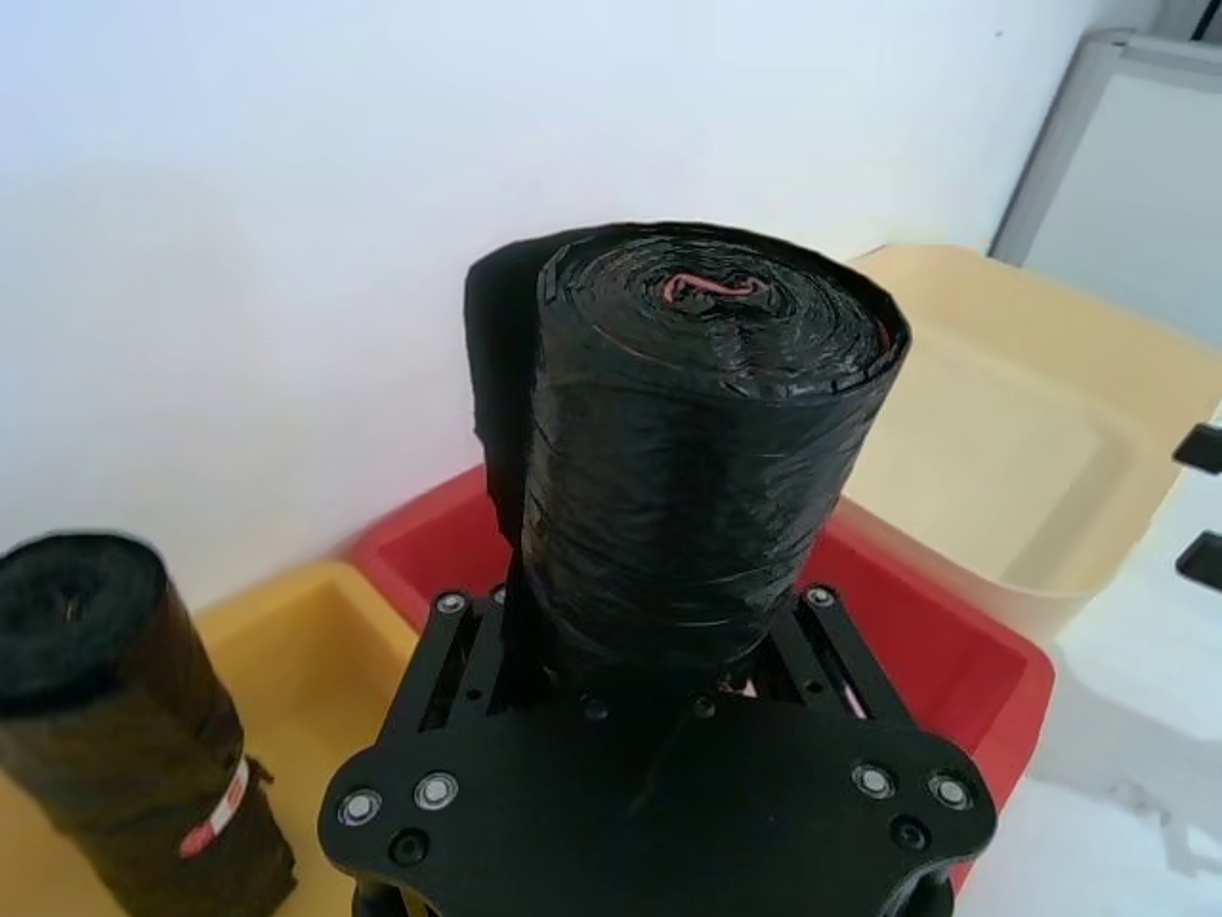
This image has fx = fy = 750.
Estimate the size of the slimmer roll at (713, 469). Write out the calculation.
True size ≈ 7.1 cm
Endpoints: (699, 677), (730, 229)
Size in the image = √((730 - 699)² + (677 - 229)²) = 449 px
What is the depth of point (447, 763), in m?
0.10
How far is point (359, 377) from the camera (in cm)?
26.8
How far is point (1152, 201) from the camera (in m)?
0.61
